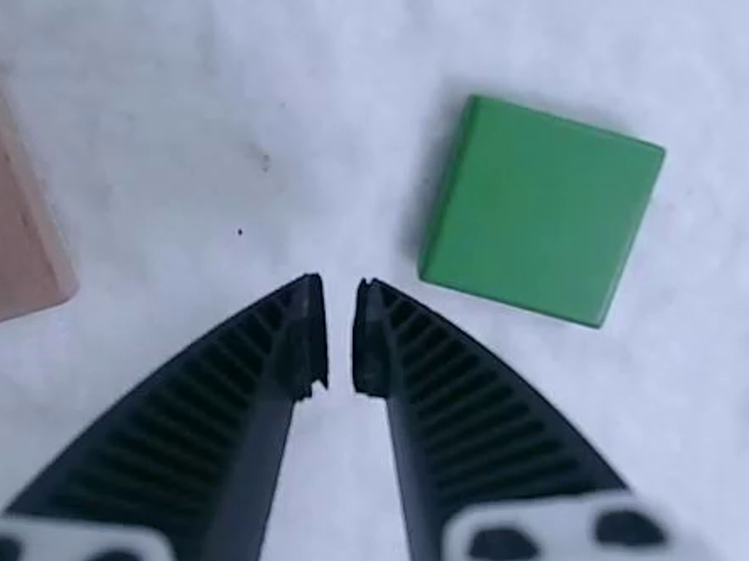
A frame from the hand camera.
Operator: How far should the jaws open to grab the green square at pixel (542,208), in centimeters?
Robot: roughly 3.7cm
